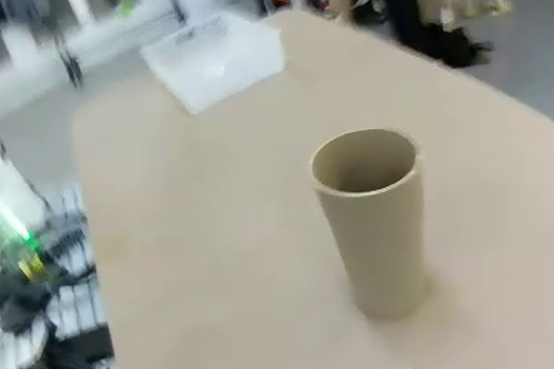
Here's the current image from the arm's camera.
The cup has a depth from the camera of 373 millimeters.
Edge to edge, the cup spans 73 millimeters.
